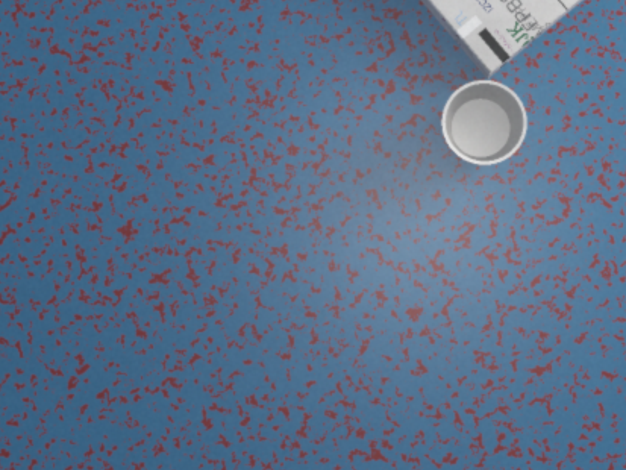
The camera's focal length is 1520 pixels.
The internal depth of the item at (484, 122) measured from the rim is 3 cm.
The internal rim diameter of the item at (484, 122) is 4 cm.
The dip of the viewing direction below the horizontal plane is 87°.
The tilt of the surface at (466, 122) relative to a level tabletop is 0°.
